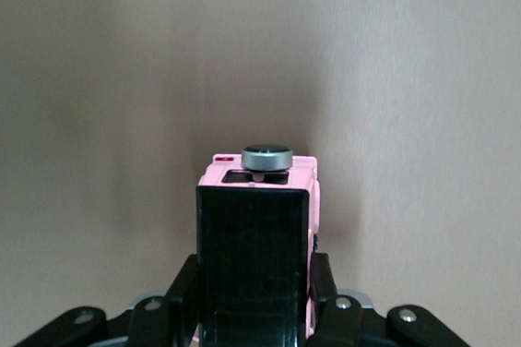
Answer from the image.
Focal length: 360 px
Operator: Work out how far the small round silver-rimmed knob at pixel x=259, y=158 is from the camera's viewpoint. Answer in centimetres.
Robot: 13.4 cm
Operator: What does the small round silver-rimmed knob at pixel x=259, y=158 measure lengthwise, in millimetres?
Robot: 19 mm
